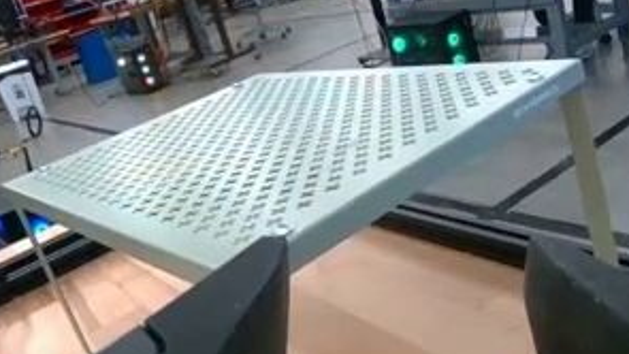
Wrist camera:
does the surface at <169, 207> sit closer to the lens than the surface at <52, 11> does
Answer: Yes
does the surface at <397, 201> sit closer to the lens than the surface at <229, 133> does
Answer: Yes
does the surface at <352, 323> sit closer to the lens than the surface at <101, 79> does
Answer: Yes
How far is the surface at <301, 126> from me, looking through this camera? (Unit: centimetres)
Answer: Approximately 39.1 centimetres
